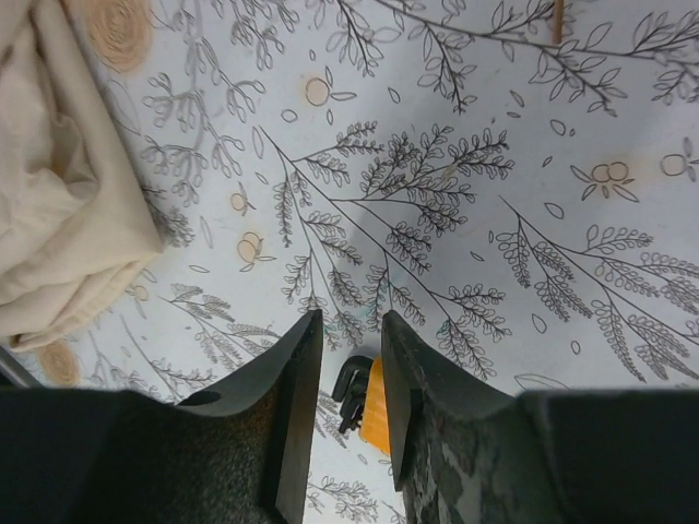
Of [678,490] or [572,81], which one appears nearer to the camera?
[678,490]

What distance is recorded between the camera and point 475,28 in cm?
12.2

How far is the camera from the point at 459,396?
0.074m

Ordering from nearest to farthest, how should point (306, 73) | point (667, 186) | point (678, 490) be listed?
1. point (678, 490)
2. point (667, 186)
3. point (306, 73)

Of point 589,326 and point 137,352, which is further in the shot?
point 137,352

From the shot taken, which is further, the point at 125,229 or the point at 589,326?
the point at 125,229

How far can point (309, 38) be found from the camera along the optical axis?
0.466ft

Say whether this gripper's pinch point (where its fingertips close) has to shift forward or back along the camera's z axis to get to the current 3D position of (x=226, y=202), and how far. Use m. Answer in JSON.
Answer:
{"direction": "forward", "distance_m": 0.025}

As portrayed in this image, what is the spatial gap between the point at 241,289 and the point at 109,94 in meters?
0.103

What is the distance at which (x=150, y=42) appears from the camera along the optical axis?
16.8 centimetres

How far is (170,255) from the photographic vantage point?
19.6cm

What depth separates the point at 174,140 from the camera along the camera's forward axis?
17.7 cm

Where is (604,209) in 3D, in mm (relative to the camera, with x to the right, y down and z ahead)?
(72, -17, 121)

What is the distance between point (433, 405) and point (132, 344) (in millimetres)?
206

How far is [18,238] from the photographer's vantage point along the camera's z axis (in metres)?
0.189

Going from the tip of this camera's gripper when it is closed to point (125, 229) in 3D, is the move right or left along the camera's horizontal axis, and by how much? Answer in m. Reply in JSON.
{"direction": "left", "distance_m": 0.097}

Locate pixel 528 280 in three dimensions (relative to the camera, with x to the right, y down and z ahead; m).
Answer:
(0.055, 0.004, 0.135)

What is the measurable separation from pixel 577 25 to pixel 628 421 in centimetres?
11.6

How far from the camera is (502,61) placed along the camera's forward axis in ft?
0.398

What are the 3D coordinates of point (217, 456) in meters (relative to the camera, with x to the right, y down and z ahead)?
(-0.016, 0.022, 0.049)

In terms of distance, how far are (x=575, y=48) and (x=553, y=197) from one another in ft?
0.131

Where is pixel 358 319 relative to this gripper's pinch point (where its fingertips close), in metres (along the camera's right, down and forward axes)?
(0.003, 0.002, 0.015)

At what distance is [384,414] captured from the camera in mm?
161

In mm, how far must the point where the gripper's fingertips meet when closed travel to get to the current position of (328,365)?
37

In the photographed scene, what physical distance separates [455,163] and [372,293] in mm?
55

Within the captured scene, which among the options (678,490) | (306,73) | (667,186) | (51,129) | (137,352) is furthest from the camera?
(137,352)

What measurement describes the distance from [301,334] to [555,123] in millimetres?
93
